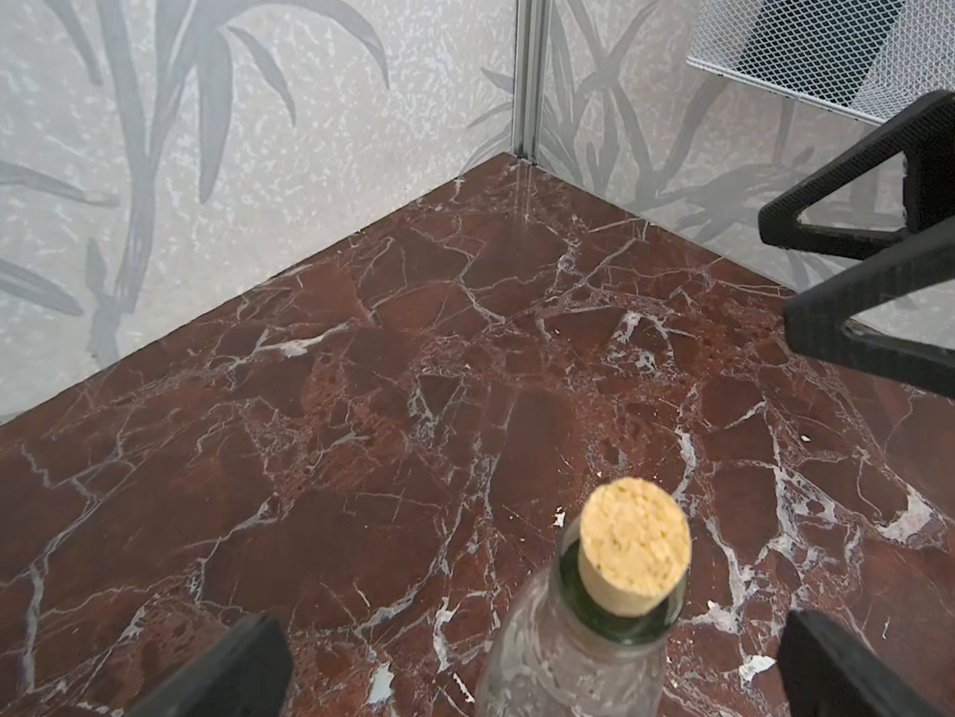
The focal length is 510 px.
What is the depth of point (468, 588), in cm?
36.4
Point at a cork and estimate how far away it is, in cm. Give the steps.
Position in the image: (635, 526)
Edge pixels: (581, 546), (691, 548)
Size in pixels = sqrt((691 - 581)^2 + (548 - 546)^2) = 110 px
Real size: about 2.2 cm
Depth = focal length * real size / size in pixels = 510 * 2.2 / 110 = 10.2 cm
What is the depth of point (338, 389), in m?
0.469
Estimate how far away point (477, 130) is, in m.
0.761
